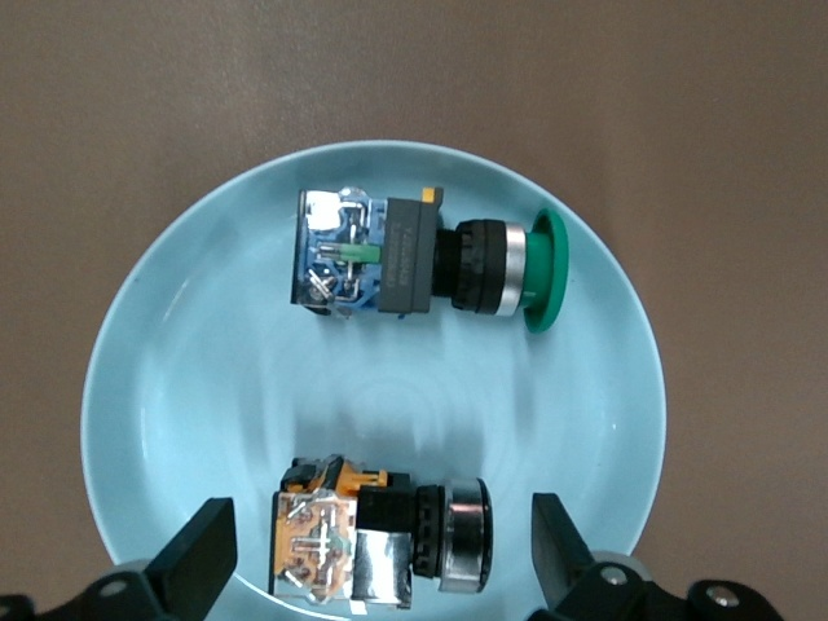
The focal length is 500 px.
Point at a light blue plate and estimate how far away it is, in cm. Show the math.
Location: (216, 381)
Edges: (87, 381), (661, 381)
Apparent span = 661 - 87 = 574 px
Actual span ≈ 17.9 cm
Depth = focal length · actual span / apparent span = 500 · 17.9 / 574 = 15.6 cm
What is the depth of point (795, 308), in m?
0.186
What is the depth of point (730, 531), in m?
0.192
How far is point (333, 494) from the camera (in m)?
0.154
